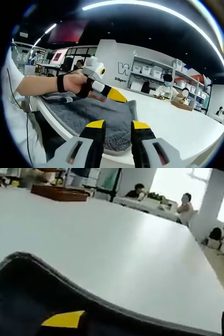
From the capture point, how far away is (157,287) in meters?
0.296

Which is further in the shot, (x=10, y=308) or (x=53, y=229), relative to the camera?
(x=53, y=229)

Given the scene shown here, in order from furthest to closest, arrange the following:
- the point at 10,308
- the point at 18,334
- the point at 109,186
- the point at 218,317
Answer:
the point at 109,186
the point at 218,317
the point at 10,308
the point at 18,334

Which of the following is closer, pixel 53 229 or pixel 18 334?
pixel 18 334

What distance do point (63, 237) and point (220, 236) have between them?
5.476m

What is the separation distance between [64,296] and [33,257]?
0.062m

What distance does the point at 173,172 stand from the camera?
15.322ft

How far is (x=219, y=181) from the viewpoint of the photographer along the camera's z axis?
4394mm

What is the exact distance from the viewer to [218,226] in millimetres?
4710

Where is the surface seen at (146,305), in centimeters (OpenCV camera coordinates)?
(4.6, 7.6, 23.9)

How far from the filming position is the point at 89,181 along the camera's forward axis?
13.838 ft

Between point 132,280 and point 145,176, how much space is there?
5128mm

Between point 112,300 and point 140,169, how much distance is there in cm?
527.7

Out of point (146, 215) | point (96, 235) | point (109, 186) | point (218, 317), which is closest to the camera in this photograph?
point (218, 317)

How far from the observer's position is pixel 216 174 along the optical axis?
434.3 cm

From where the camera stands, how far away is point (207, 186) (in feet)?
14.838

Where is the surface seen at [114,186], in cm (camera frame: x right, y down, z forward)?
(0.4, -72.3, 186.4)

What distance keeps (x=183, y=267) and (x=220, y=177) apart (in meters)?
5.511

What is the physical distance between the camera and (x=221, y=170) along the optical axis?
14.014ft

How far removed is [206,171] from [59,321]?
572.2cm

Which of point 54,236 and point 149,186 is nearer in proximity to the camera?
point 54,236

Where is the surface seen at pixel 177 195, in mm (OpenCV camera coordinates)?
(1908, -1686, 4784)

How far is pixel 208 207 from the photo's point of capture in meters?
4.672
